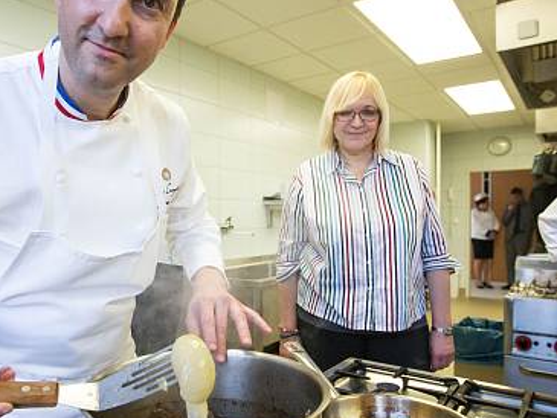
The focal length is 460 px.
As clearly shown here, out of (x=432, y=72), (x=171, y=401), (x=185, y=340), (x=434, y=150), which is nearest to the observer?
(x=185, y=340)

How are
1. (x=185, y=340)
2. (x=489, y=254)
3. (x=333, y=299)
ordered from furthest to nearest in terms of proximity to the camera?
(x=489, y=254)
(x=333, y=299)
(x=185, y=340)

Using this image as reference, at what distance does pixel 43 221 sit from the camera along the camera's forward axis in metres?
0.77

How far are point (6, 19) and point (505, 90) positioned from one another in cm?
469

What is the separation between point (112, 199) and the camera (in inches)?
33.7

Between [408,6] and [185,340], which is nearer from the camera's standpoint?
[185,340]

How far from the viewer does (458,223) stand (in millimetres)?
7872

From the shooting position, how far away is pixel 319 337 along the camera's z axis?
62.8 inches

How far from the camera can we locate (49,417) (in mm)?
765

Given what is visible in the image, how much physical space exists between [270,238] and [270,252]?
13 cm

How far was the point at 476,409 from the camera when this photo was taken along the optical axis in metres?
1.07

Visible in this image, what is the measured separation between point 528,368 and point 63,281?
208 centimetres

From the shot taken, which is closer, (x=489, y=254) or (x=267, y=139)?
(x=267, y=139)

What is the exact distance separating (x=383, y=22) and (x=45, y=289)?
9.61ft

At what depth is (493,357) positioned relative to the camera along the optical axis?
383cm

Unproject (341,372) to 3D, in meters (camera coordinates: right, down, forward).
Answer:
(0.16, 0.41, 1.18)

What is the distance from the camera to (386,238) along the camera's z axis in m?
1.58

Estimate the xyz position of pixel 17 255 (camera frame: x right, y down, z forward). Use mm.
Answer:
(-440, 78, 753)

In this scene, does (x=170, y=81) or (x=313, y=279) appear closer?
(x=313, y=279)

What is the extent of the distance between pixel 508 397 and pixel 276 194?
348cm

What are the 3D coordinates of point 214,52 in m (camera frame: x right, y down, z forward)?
(-0.52, -1.27, 3.65)

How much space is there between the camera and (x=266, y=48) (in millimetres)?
3579

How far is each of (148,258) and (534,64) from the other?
209 cm
